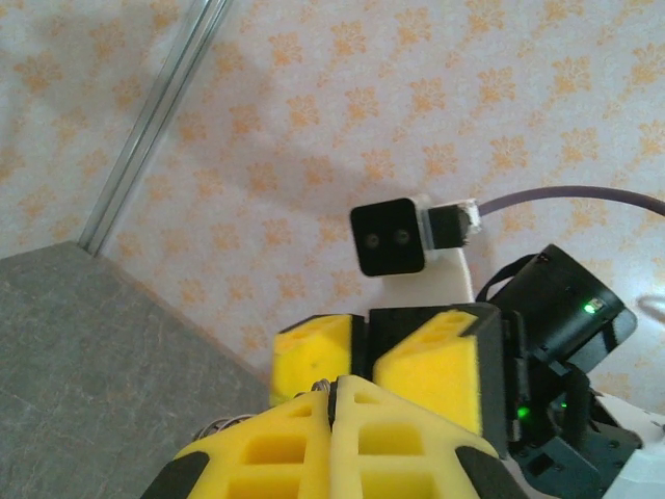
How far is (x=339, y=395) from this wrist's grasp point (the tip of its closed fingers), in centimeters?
1.2

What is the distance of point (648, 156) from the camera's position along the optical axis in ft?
1.83

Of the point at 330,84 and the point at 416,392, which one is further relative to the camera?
the point at 330,84

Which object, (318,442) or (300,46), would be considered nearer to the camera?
(318,442)

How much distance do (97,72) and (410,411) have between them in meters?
0.62

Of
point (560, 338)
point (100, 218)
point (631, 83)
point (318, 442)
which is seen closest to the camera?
point (318, 442)

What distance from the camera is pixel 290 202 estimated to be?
2.235ft

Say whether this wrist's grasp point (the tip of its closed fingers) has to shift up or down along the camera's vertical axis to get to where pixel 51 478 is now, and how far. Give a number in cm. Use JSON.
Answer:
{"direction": "down", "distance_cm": 19.1}

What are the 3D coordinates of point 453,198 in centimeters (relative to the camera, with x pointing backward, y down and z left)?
(-62.5, -8.0, -19.3)

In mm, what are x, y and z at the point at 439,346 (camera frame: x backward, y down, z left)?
(-138, 33, -38)

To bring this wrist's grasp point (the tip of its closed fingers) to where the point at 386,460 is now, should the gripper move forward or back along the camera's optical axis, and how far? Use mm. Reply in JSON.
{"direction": "back", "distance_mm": 33}

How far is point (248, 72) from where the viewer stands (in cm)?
65.1

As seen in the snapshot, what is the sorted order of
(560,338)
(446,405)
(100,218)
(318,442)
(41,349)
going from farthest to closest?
(100,218) → (41,349) → (560,338) → (446,405) → (318,442)

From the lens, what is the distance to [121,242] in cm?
76.2

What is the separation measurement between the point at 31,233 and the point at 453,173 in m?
0.65

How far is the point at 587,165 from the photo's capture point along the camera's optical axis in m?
0.58

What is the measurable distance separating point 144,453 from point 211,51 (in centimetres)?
58.9

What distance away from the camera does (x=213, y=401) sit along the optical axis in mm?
606

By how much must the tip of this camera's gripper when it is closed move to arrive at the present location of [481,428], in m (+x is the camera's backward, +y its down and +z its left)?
(-0.040, 0.024, -0.050)

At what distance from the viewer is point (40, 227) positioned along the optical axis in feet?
2.05

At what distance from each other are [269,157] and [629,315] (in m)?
0.55

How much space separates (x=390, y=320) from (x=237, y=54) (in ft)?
1.91

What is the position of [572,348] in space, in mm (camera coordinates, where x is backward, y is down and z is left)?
(-247, 60, -149)

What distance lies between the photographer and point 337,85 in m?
0.63

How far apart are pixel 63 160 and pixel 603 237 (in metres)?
0.79

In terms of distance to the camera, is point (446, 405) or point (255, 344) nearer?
point (446, 405)

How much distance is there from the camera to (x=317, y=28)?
0.61 m
